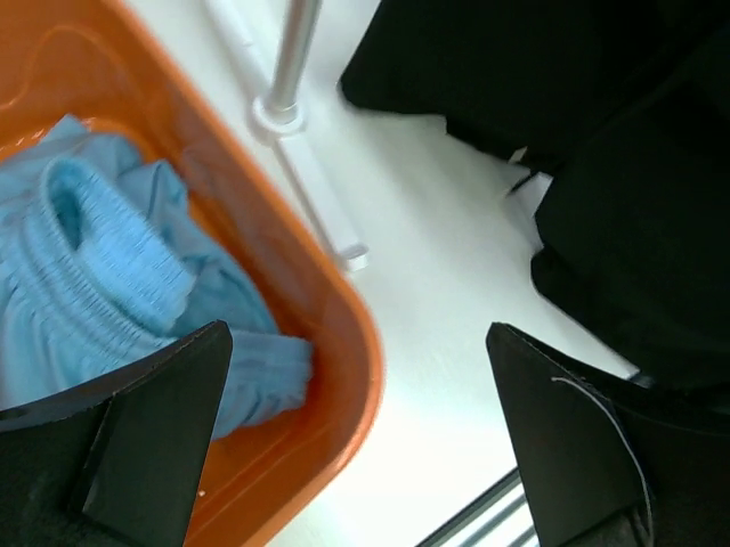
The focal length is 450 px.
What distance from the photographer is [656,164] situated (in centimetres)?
34.5

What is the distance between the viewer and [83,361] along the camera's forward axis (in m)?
0.292

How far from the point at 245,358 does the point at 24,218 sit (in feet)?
0.573

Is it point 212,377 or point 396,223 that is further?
point 396,223

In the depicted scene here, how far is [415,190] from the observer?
1.667ft

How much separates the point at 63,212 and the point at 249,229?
5.01 inches

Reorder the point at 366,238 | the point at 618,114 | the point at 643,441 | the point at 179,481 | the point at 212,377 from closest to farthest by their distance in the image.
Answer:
1. the point at 643,441
2. the point at 179,481
3. the point at 212,377
4. the point at 618,114
5. the point at 366,238

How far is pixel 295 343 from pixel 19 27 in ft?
0.976

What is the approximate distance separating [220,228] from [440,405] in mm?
275

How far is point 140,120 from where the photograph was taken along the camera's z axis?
0.388 m

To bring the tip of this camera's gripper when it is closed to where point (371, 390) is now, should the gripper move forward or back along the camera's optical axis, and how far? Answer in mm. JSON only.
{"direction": "forward", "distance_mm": 117}

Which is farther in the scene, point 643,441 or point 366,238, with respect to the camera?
point 366,238

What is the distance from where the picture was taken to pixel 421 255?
0.488m

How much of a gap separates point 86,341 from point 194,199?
0.169 m

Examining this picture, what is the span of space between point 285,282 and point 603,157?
286 mm

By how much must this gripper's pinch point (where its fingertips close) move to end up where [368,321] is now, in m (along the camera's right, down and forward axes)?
(0.003, 0.008, 0.127)

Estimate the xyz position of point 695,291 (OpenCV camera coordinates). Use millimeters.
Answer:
(287, 12, 384)

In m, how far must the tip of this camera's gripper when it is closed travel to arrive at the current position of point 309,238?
0.143

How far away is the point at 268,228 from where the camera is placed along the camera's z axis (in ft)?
1.032

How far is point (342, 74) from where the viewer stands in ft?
1.587

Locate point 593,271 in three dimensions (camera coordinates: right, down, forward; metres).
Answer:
(0.231, -0.006, 0.451)

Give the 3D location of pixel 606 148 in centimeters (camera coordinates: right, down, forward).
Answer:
(19.9, -10.7, 36.6)

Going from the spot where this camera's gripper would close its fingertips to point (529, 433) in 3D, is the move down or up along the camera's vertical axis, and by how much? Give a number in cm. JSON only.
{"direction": "down", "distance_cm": 2.1}

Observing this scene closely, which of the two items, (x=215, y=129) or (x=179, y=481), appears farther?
(x=215, y=129)

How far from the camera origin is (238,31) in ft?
1.578

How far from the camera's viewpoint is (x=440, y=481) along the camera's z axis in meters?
0.428

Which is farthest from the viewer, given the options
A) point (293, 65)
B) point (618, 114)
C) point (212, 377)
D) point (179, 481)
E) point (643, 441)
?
point (293, 65)
